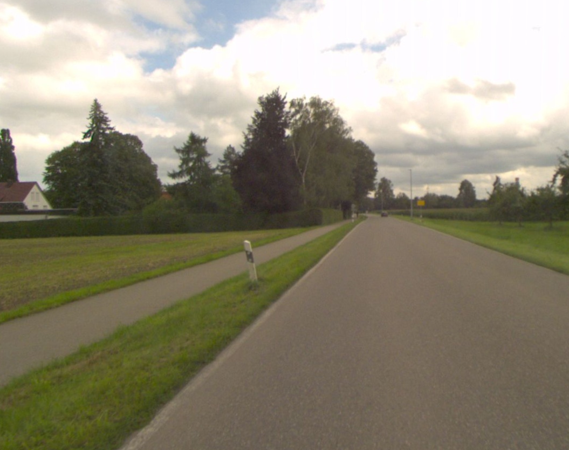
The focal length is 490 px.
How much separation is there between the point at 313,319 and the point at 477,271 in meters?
6.61

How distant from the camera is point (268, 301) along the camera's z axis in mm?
8933

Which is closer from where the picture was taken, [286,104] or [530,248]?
[530,248]

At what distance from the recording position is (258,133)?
7470 cm

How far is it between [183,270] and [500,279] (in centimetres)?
1232

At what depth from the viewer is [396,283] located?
10.7 meters

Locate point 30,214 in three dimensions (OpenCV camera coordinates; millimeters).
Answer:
(-39894, -1902, 88339)

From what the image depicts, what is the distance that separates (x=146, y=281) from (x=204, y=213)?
2340 inches

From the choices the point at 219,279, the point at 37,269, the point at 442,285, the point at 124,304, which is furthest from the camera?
the point at 37,269

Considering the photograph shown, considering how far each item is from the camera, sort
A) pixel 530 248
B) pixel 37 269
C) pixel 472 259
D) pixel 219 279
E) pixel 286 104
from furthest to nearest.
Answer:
pixel 286 104, pixel 37 269, pixel 530 248, pixel 219 279, pixel 472 259

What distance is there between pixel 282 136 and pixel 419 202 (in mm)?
22350

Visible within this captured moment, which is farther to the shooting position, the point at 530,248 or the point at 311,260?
the point at 530,248

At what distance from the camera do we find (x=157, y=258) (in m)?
28.9

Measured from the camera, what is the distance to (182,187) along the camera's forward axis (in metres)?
77.8

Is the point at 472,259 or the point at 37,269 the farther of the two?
the point at 37,269

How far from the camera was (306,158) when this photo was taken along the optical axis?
7529 cm

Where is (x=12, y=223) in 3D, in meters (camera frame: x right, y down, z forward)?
(-41.04, -0.33, 85.36)

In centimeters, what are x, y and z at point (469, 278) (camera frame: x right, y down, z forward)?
(444, 127, 1108)

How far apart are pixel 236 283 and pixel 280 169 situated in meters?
57.6

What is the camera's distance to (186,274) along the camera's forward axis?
18.4 metres

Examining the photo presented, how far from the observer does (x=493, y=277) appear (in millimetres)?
11258

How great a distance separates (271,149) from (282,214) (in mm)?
9262

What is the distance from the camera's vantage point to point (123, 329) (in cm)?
977
